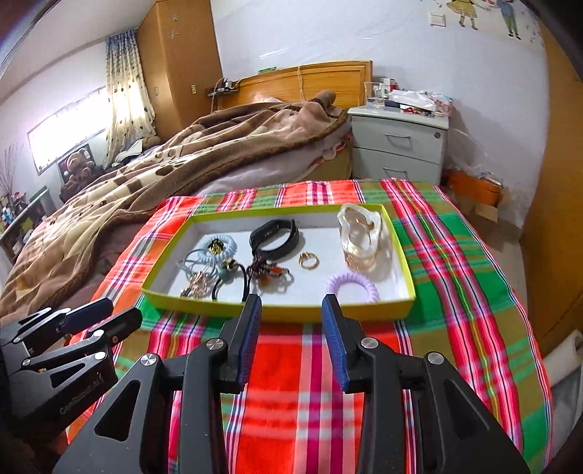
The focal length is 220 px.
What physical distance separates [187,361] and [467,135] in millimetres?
1230

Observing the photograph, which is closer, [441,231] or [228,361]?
[228,361]

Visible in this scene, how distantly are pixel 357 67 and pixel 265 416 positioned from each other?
139.4 centimetres

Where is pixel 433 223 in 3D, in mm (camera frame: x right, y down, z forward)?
(207, -30, 274)

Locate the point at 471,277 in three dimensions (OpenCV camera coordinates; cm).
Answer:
(20.9, 3.7, 19.4)

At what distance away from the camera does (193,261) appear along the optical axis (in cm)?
27.7

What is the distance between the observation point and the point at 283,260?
0.854 feet

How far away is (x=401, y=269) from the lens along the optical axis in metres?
0.200

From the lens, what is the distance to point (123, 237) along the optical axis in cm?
44.0

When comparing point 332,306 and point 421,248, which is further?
point 421,248

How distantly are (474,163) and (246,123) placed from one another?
3.810 ft

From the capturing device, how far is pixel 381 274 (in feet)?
0.738

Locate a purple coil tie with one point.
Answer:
(352, 288)

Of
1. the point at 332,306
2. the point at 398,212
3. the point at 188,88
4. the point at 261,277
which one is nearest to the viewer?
the point at 332,306

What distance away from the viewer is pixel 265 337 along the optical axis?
0.620ft

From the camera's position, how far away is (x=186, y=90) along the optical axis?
1.473m

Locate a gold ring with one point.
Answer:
(309, 261)

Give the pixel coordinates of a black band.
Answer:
(275, 239)

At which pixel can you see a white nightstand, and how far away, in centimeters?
(401, 153), 73.6 centimeters

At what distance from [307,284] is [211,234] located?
0.179m

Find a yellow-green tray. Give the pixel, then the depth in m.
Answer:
(277, 312), 0.185 m

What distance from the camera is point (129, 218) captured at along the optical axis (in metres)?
0.435
